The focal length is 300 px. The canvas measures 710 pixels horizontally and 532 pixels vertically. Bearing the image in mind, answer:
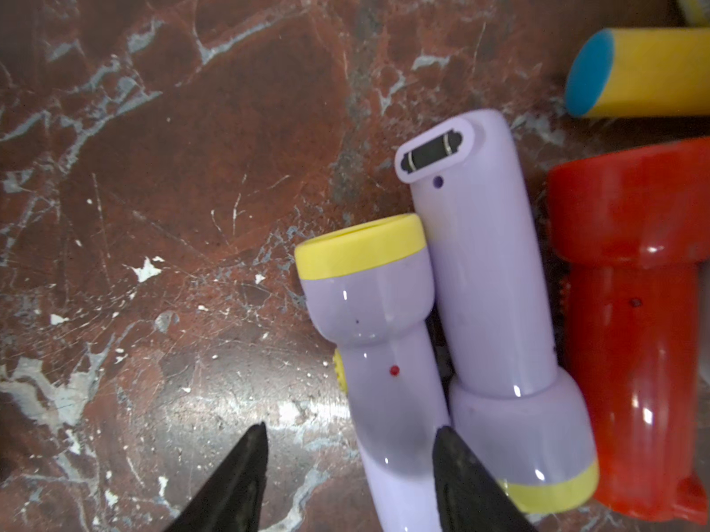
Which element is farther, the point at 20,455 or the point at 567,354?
the point at 20,455

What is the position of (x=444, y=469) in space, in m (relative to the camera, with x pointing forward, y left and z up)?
(0.084, -0.025, -0.053)

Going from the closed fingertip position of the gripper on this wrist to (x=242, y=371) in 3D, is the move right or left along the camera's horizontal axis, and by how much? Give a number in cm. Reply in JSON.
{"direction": "left", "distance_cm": 5.1}

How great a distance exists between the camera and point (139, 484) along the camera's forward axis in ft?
0.478

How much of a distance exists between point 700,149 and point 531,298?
5.6 cm

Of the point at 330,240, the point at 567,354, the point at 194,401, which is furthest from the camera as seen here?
the point at 194,401

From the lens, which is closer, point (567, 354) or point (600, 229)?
point (600, 229)

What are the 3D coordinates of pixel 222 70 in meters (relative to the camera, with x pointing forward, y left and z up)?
(0.125, 0.056, 0.077)

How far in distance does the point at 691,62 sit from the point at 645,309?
0.076 m

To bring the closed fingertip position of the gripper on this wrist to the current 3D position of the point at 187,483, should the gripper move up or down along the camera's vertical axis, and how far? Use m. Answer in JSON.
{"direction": "down", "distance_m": 0.049}

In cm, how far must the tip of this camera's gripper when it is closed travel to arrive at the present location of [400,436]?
2.0

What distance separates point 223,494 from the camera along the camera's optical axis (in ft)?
0.213

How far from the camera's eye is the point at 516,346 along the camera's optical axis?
0.098m

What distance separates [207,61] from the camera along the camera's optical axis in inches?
4.92

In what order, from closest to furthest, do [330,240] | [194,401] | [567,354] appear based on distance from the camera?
[330,240] → [567,354] → [194,401]

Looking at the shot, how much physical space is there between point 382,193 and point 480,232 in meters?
0.048

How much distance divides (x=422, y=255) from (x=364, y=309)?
2.4 centimetres

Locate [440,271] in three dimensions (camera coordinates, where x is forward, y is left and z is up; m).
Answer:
(0.103, -0.029, -0.002)

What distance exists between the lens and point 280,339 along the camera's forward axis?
137 millimetres

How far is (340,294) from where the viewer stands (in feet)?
0.300

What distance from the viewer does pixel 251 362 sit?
0.454 ft

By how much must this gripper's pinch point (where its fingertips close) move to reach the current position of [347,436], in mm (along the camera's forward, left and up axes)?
(46, 2, -24)

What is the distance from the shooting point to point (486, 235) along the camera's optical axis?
0.096 meters

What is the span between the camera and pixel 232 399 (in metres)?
0.140

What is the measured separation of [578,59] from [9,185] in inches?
9.57

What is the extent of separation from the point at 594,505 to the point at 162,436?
8.23 inches
